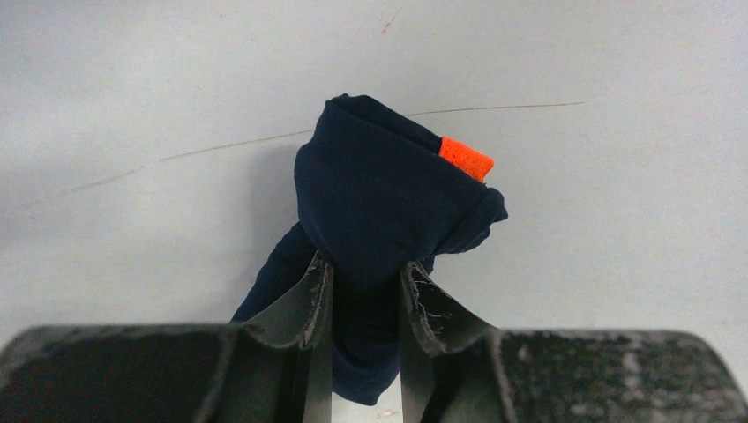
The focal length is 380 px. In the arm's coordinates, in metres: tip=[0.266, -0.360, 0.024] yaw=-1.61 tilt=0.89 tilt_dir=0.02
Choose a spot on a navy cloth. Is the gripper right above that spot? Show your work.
Navy cloth: at (396, 209)
Going straight down, the gripper lands at: (376, 256)
Error right in the image ≈ 0.010 m
Error up in the image ≈ 0.019 m
Image right, in the arm's axes = (cos(yaw), sin(yaw)) = (cos(-1.61), sin(-1.61)) = (-0.039, -0.999)
Image up, in the arm's axes = (-sin(yaw), cos(yaw)) = (0.999, -0.039)
Move = error right × image right + error up × image up = 0.010 × (-0.039, -0.999) + 0.019 × (0.999, -0.039) = (0.019, -0.011) m
Goal = tip + move = (0.266, -0.360) + (0.019, -0.011) = (0.285, -0.371) m
Length of the move = √(0.019² + (-0.011)²) = 0.022 m
Lined up (within 0.02 m)? 0.022 ≥ 0.02, so no
